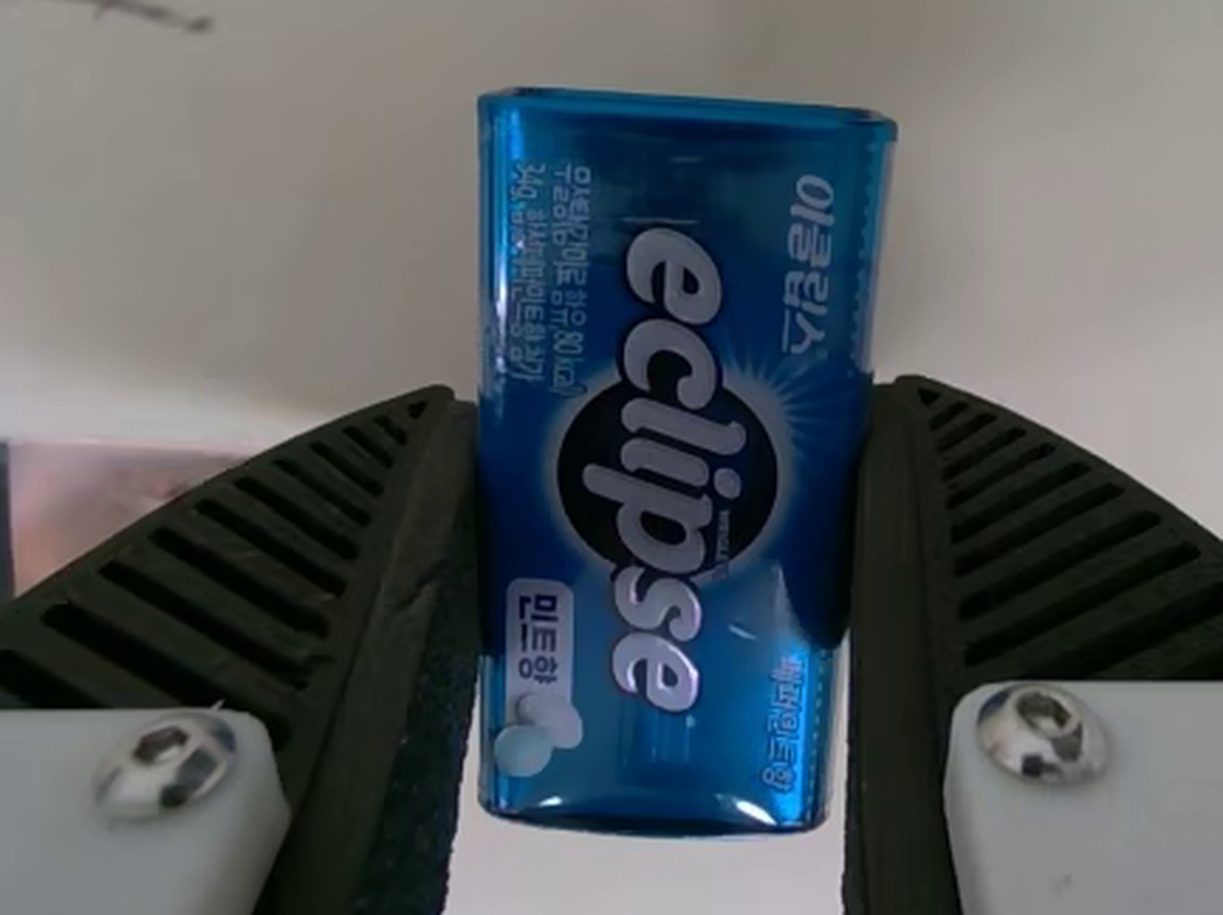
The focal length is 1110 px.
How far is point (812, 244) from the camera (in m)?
0.106
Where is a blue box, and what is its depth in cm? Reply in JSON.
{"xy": [679, 247], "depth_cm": 10.5}
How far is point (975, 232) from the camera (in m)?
0.150
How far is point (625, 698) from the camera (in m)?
0.114
